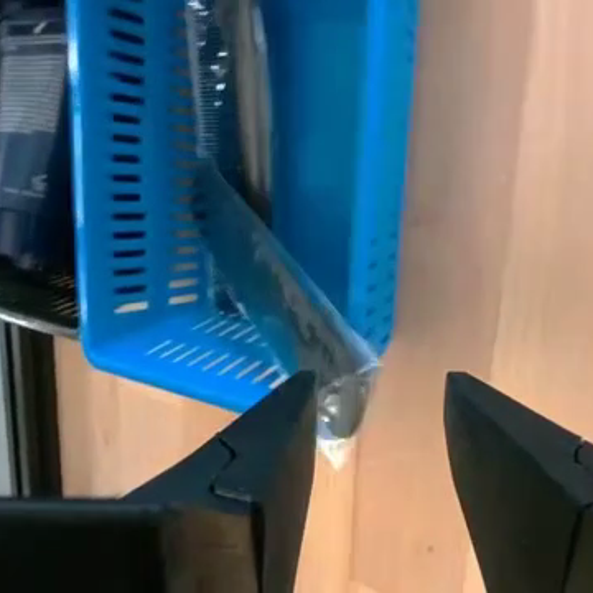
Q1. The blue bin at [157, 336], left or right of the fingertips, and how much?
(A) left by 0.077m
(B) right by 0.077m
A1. (A) left by 0.077m

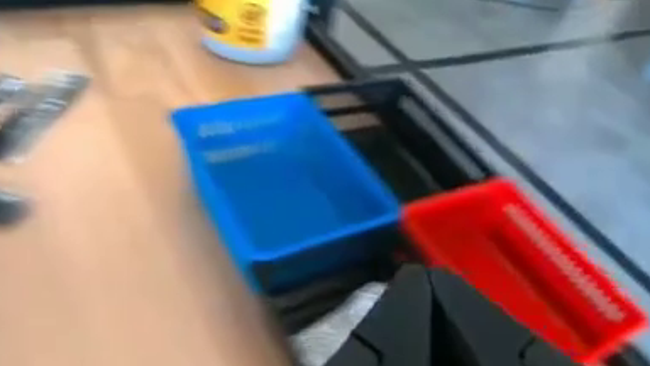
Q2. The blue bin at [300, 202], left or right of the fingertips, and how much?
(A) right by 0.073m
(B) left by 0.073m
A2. (B) left by 0.073m

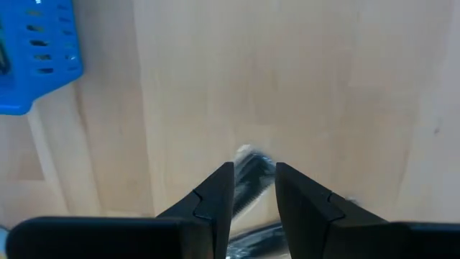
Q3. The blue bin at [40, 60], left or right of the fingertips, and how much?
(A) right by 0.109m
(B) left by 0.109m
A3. (B) left by 0.109m

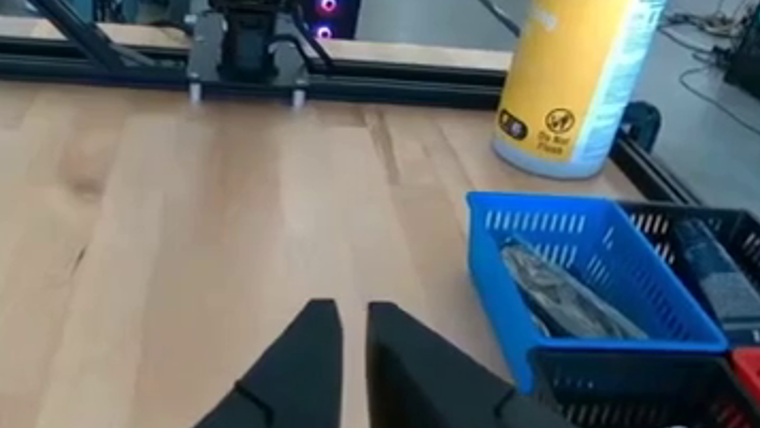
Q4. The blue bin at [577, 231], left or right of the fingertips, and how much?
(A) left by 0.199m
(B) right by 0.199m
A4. (B) right by 0.199m

